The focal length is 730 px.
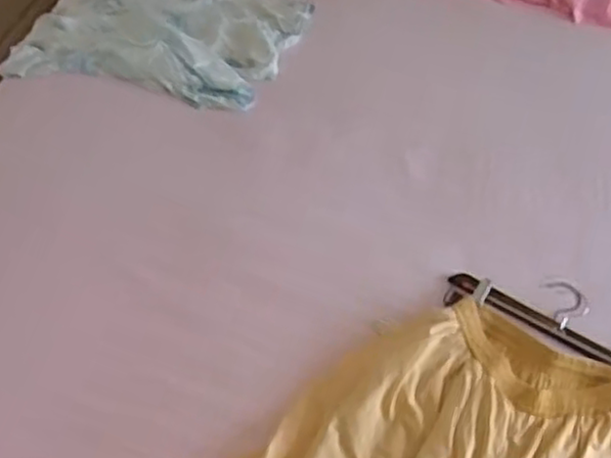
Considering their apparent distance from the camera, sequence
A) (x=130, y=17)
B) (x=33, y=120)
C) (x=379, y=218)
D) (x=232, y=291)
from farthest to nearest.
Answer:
(x=130, y=17)
(x=33, y=120)
(x=379, y=218)
(x=232, y=291)

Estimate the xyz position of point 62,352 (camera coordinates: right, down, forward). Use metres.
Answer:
(-0.329, 0.167, 0.984)

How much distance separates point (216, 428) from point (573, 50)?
1.09m

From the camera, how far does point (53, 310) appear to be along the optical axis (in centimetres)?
101.4

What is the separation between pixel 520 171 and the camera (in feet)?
3.98

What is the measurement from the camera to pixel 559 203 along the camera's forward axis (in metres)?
1.18

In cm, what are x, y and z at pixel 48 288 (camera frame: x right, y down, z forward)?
(-36.5, 8.5, 103.2)

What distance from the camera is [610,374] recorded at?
3.257ft

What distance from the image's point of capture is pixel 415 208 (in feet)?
3.82

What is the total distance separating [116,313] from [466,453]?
1.645ft

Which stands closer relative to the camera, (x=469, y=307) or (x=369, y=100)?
(x=469, y=307)

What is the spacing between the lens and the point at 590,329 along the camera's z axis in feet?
3.54

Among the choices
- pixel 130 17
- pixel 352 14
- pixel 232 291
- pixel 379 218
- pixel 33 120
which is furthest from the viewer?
pixel 352 14

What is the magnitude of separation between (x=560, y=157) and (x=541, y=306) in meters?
0.29

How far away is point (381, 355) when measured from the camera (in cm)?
99.9

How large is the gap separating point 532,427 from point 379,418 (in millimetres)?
195

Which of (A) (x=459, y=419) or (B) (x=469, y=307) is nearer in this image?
(A) (x=459, y=419)

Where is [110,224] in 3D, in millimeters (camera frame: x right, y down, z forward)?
(-292, -7, 1082)

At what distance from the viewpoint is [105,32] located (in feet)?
4.67

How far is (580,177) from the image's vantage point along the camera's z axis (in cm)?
121.4

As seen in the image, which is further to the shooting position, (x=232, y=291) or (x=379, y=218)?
(x=379, y=218)

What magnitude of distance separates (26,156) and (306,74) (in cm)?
71.1

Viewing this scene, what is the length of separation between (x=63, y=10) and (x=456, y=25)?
848mm
